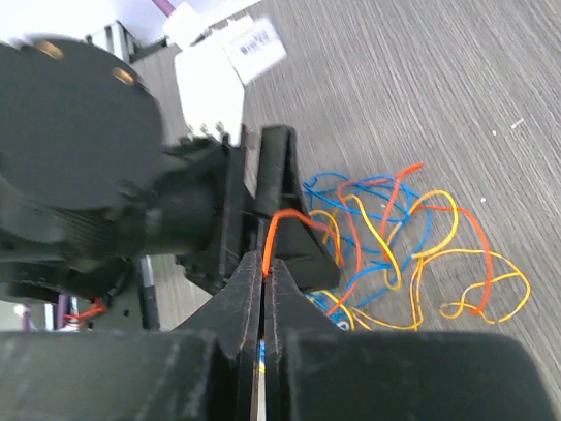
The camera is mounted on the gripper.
- point [456, 328] distance from viewpoint (millimeters): 283
- point [93, 130] depth value (millimeters): 120
- point [85, 227] depth from viewpoint (millimeters): 126
- nearer to lens (point [554, 130] / point [73, 122]): point [73, 122]
- distance from camera to point [455, 390] (millimeters): 32
- point [520, 69] depth (millimeters): 324
